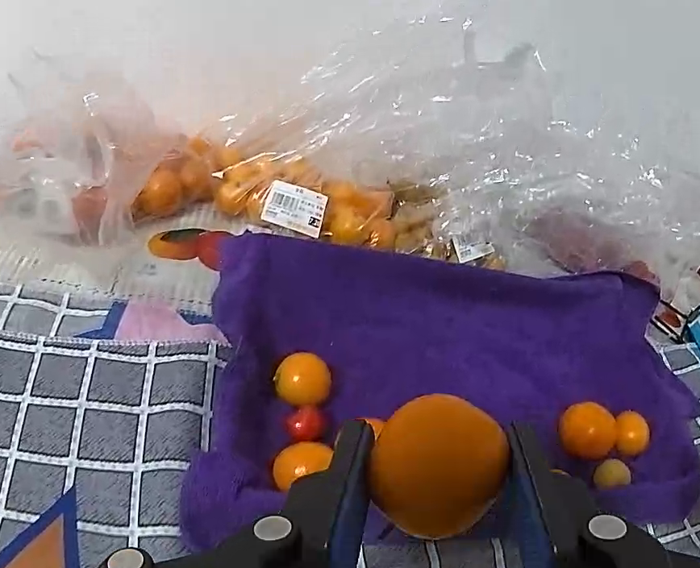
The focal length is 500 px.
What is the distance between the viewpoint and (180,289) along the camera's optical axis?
0.359 meters

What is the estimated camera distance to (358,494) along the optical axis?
3.69 inches

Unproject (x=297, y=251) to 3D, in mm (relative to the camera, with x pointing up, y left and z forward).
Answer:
(24, 39, 369)

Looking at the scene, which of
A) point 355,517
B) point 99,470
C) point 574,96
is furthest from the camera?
point 574,96

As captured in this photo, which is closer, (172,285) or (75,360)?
(75,360)

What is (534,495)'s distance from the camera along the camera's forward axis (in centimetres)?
8.2

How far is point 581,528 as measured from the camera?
70 millimetres

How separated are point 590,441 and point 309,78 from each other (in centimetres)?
35.2

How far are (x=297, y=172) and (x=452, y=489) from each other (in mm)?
366

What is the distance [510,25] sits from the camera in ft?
1.367

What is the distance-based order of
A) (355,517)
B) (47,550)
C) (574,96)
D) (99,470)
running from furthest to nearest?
(574,96)
(99,470)
(47,550)
(355,517)

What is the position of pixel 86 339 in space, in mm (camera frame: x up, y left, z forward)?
(-35, 182, 304)

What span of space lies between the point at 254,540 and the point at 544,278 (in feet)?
1.293

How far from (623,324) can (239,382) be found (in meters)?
0.327

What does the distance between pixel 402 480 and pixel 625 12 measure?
0.519m

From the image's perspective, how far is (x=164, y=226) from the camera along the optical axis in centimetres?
40.6

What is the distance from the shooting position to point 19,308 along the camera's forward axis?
302 mm

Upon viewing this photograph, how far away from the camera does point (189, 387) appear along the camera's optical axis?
0.959ft

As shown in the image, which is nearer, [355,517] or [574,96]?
[355,517]

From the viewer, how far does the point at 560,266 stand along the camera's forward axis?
45.4cm

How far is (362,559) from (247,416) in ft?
0.329

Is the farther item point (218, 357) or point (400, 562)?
point (218, 357)

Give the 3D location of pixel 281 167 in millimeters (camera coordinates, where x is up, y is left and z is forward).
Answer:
(102, 62, 426)
